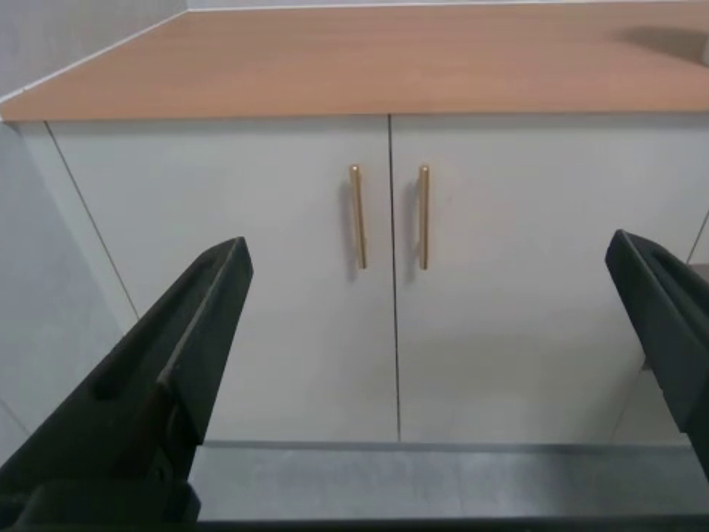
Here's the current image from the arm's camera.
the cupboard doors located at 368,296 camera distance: 69.1 cm
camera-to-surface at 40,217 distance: 62.5 cm
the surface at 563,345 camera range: 71.9 cm
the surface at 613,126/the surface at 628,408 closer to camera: The surface at 613,126
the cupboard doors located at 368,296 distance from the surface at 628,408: 51.7 cm
